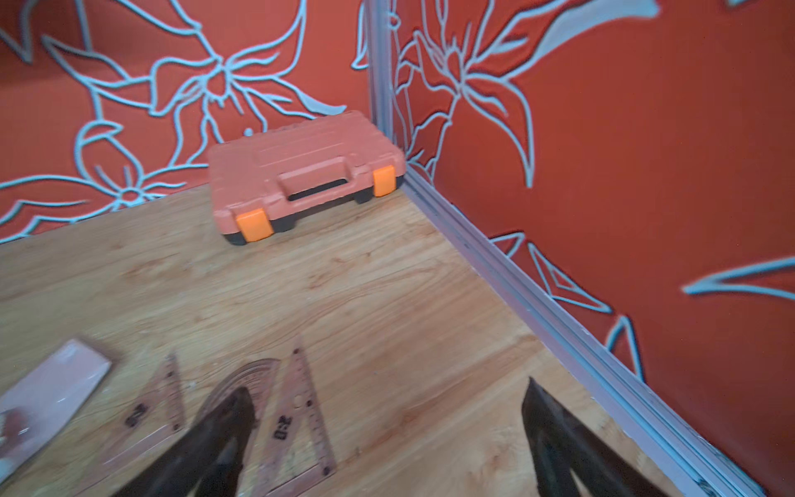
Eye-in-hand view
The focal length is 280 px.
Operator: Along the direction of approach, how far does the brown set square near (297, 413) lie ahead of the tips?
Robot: Still 8.9 cm.
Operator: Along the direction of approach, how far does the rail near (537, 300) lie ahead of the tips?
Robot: Still 23.0 cm.
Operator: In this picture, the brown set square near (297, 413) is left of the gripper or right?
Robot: Hmm, left.
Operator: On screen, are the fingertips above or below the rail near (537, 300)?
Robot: In the 2D image, the fingertips are below the rail near (537, 300).
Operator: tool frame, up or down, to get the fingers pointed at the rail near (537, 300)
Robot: It's down.
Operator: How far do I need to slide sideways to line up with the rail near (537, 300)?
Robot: Maybe 19.1 cm to the right.
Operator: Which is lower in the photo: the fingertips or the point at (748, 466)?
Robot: In the photo, the point at (748, 466) appears lower than the fingertips.
